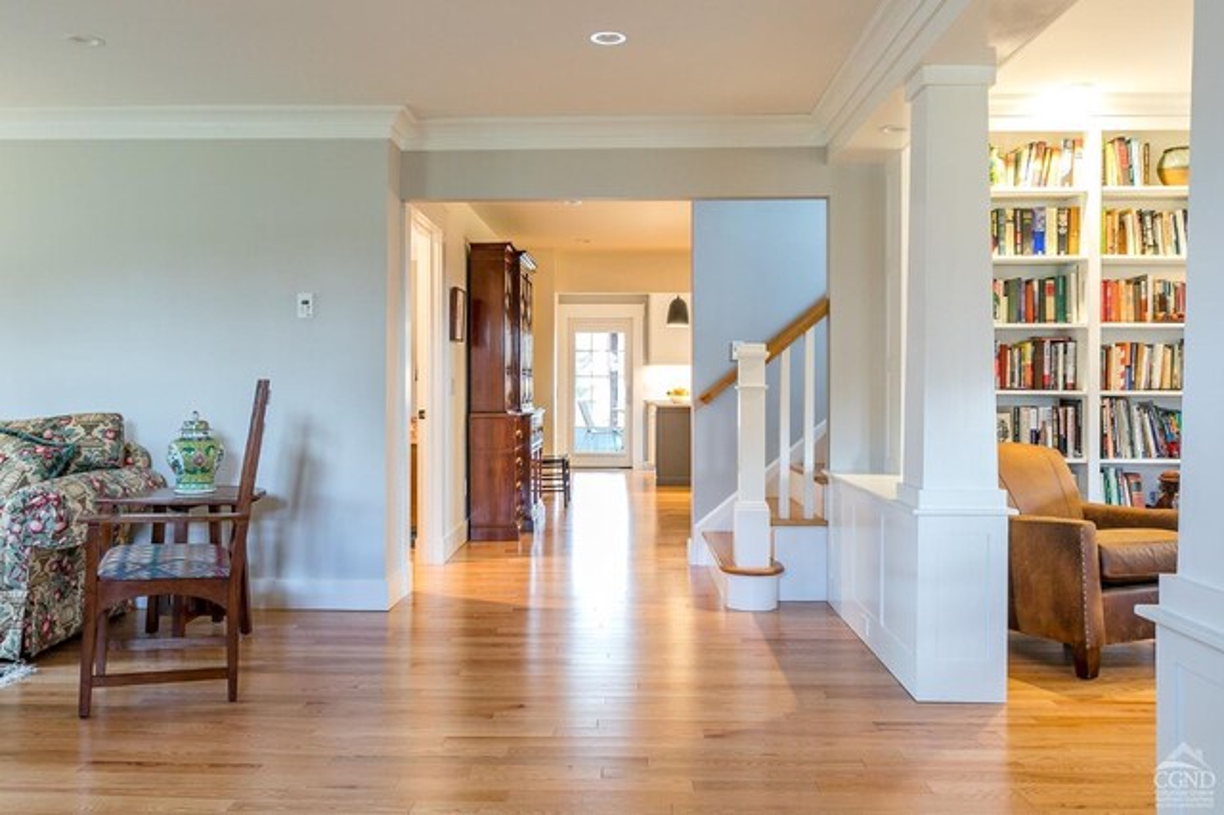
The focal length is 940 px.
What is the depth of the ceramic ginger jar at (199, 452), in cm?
393.4
